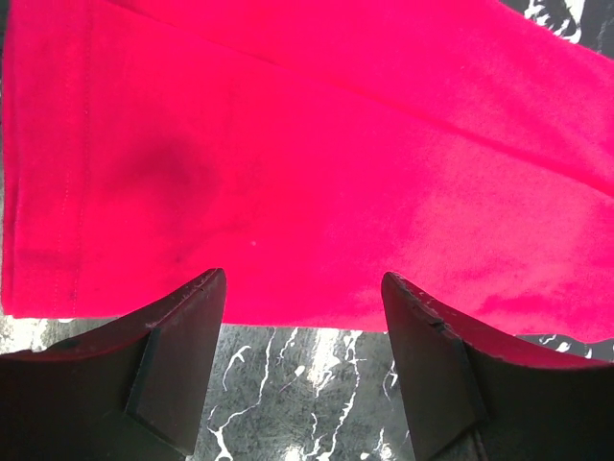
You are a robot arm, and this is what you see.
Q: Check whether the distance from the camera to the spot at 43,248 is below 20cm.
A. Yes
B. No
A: A. Yes
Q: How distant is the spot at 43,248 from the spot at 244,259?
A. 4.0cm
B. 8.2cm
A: B. 8.2cm
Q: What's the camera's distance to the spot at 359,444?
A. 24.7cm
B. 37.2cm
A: A. 24.7cm
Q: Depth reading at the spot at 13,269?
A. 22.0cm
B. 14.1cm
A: B. 14.1cm
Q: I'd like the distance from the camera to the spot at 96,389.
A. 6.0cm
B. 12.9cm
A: A. 6.0cm
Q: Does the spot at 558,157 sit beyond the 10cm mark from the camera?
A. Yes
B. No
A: A. Yes
